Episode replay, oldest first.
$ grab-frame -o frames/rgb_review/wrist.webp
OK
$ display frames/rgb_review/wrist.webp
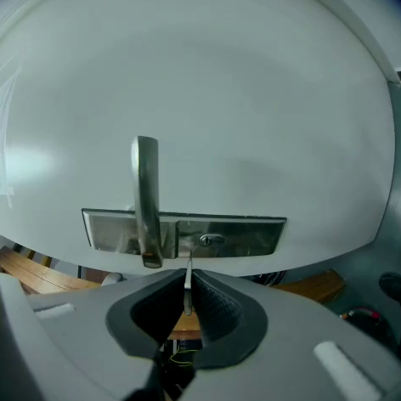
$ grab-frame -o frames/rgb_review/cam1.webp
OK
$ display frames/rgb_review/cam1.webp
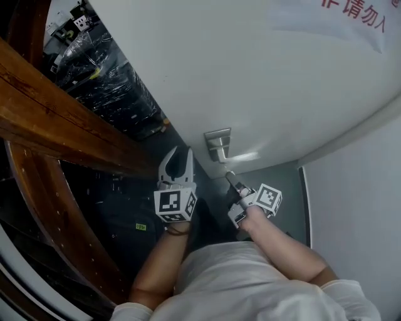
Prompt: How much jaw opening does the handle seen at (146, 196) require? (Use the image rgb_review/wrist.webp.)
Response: 0.020 m

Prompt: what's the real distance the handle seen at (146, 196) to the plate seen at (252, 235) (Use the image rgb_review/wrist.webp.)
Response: 0.171 m

